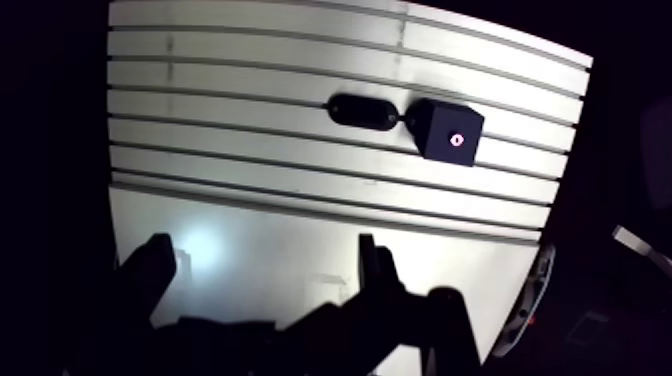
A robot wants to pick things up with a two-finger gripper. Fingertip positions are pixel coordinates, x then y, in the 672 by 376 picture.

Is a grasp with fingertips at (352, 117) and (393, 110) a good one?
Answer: No

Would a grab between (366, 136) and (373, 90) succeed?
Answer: Yes

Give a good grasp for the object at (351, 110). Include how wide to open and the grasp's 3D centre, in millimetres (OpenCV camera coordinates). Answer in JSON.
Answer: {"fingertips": [[363, 132], [370, 93]], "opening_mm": 60, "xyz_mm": [52, -125, 555]}

